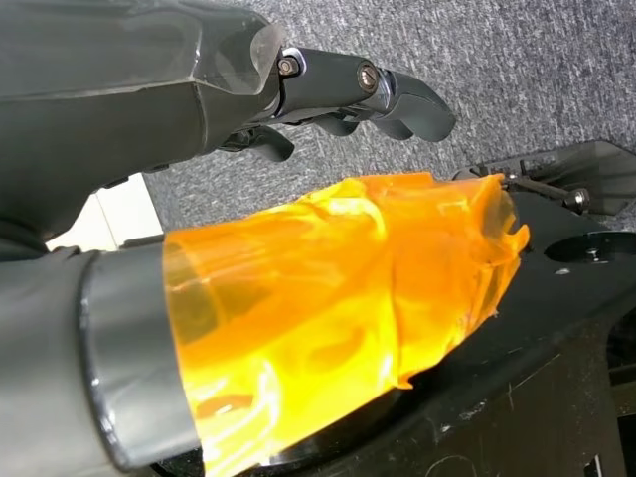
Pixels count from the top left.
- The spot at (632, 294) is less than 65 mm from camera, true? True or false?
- false
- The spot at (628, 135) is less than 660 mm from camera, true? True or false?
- true
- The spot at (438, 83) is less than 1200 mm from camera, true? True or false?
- true
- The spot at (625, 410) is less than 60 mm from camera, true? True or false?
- false
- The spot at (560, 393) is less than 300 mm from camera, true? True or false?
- true
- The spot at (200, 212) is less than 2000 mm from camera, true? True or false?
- true
